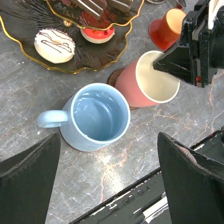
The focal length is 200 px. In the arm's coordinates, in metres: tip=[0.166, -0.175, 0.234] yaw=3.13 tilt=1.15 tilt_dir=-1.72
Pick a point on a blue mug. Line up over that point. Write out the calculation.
Blue mug: at (96, 117)
Where the gripper would land: (70, 152)
Error right in the picture ≈ 0.041 m
Error up in the picture ≈ 0.063 m
Picture right, in the arm's axes = (cos(yaw), sin(yaw)) = (cos(3.13), sin(3.13)) = (-1.000, 0.012)
Picture up, in the arm's axes = (-sin(yaw), cos(yaw)) = (-0.012, -1.000)
Move = error right · picture right + error up · picture up = 0.041 · (-1.000, 0.012) + 0.063 · (-0.012, -1.000) = (-0.042, -0.063) m
Goal = tip + move = (0.166, -0.175) + (-0.042, -0.063) = (0.124, -0.238) m
Distance to move = √((-0.042)² + (-0.063)²) = 0.076 m
Lined up before moving (within 0.02 m)? 0.076 ≥ 0.02, so no
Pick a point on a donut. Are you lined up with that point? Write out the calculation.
Donut: at (54, 45)
Where the gripper would land: (70, 152)
Error right in the picture ≈ -0.041 m
Error up in the picture ≈ 0.176 m
Picture right, in the arm's axes = (cos(yaw), sin(yaw)) = (cos(3.13), sin(3.13)) = (-1.000, 0.012)
Picture up, in the arm's axes = (-sin(yaw), cos(yaw)) = (-0.012, -1.000)
Move = error right · picture right + error up · picture up = -0.041 · (-1.000, 0.012) + 0.176 · (-0.012, -1.000) = (0.039, -0.176) m
Goal = tip + move = (0.166, -0.175) + (0.039, -0.176) = (0.205, -0.351) m
Distance to move = √(0.039² + (-0.176)²) = 0.180 m
Lined up (within 0.02 m)? 0.180 ≥ 0.02, so no
